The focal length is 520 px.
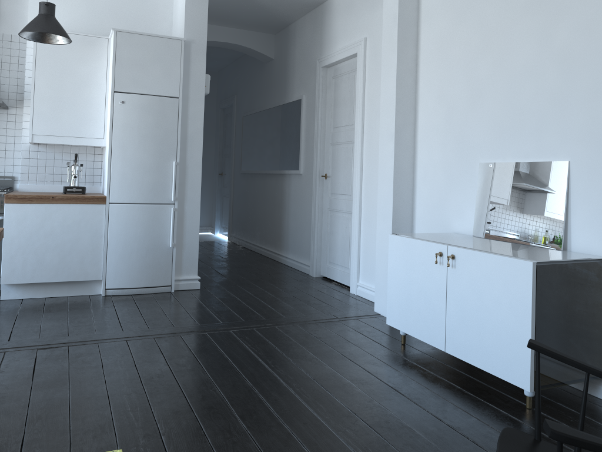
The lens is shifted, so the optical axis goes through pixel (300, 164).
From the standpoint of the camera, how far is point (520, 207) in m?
3.19

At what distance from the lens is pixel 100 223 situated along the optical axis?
4.56 metres

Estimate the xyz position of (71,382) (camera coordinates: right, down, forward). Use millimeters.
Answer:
(-1183, 1125, 2667)

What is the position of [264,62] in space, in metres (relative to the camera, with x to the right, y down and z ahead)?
(-0.54, -1.49, 7.63)

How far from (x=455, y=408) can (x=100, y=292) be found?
329cm

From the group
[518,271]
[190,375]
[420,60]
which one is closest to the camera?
[518,271]

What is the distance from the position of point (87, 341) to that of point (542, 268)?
7.50 meters

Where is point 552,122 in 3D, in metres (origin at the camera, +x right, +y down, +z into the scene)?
(1.48, -0.25, 3.04)

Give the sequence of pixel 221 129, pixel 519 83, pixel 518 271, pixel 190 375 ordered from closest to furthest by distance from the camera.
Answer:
1. pixel 518 271
2. pixel 190 375
3. pixel 519 83
4. pixel 221 129

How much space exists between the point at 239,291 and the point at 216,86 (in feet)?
19.2

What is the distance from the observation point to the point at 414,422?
236 cm

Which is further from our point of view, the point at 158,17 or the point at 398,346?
the point at 158,17

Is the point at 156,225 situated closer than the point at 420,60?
No

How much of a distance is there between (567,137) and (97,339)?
3.14 meters

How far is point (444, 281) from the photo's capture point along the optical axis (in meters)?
3.01

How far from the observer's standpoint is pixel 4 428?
217cm

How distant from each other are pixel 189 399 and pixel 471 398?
141 centimetres

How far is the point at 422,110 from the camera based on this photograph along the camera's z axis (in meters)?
4.17

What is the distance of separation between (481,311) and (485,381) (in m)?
0.45

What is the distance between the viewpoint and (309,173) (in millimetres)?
6053

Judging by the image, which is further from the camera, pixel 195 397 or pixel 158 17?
pixel 158 17

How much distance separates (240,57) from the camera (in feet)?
28.6

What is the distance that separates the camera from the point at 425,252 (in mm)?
3185
